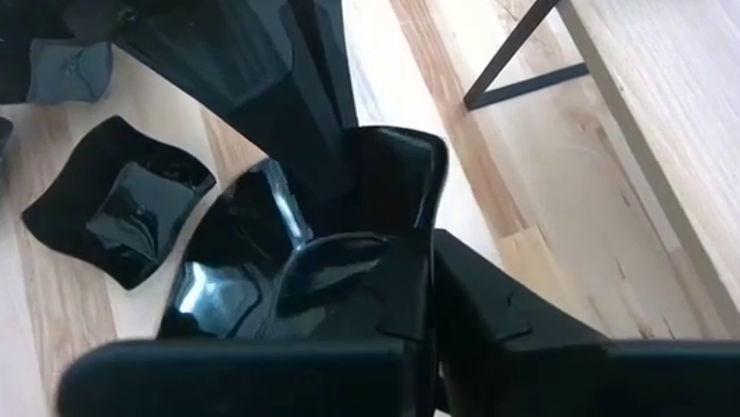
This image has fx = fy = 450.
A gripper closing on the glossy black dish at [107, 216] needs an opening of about 8.1 cm.
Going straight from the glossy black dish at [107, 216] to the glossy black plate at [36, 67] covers 11.8 cm.
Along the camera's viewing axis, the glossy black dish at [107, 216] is 29.1 cm out.
